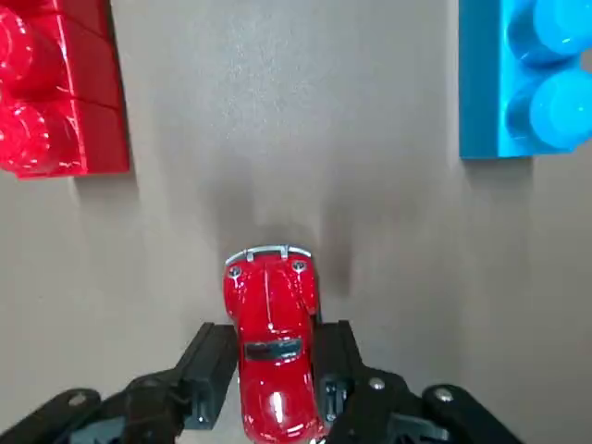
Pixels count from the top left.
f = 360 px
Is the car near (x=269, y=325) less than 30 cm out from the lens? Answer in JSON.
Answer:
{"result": true}
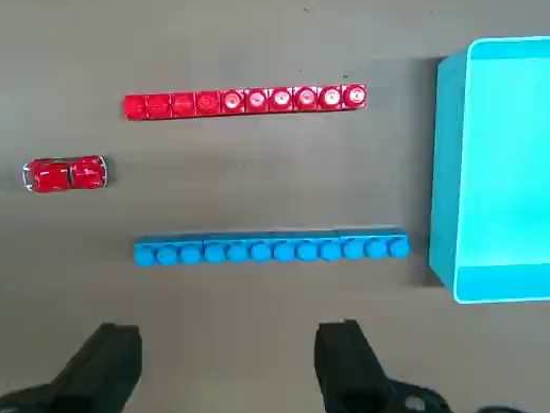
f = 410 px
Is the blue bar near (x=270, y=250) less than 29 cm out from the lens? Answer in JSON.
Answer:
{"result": false}
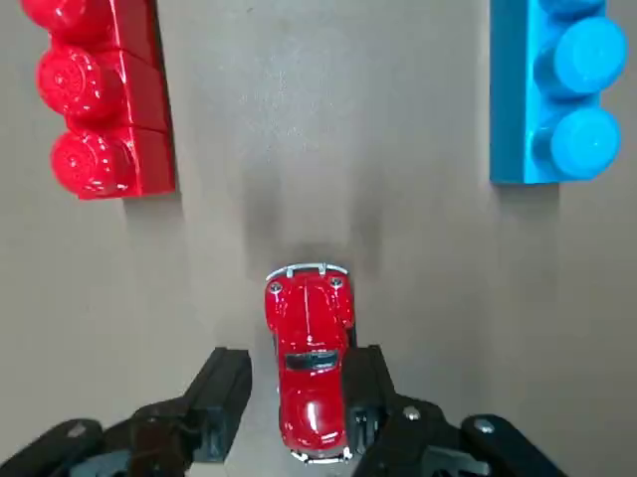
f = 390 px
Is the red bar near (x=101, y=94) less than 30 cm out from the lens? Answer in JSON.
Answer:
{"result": true}
